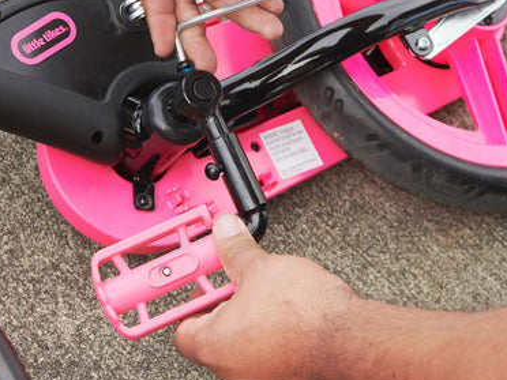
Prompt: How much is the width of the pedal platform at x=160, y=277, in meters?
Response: I'd put it at 0.079 meters.

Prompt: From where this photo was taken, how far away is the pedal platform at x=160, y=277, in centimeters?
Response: Maybe 62.9 centimeters.

